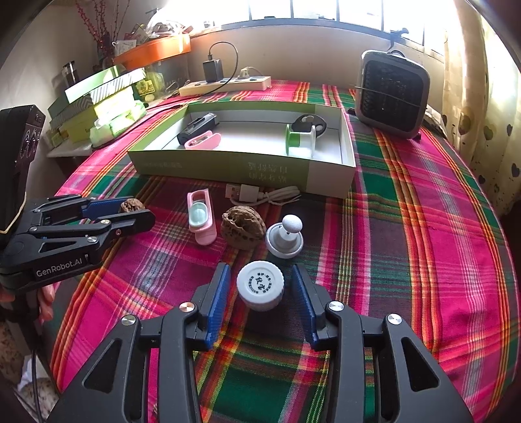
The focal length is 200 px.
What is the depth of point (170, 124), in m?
0.249
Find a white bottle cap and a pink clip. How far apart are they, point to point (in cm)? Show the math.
White bottle cap: pixel (259, 281), depth ≈ 10.6 cm
Pink clip: pixel (201, 222), depth ≈ 13.1 cm
Difference in the image plane ≈ 5.0 cm
Depth difference = 13.1 - 10.6 = 2.5 cm
Total distance = sqrt(difference in the image plane^2 + depth difference^2) = sqrt(5.0^2 + 2.5^2) = 5.6 cm
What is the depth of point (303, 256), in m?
0.135
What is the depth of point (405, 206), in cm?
15.5
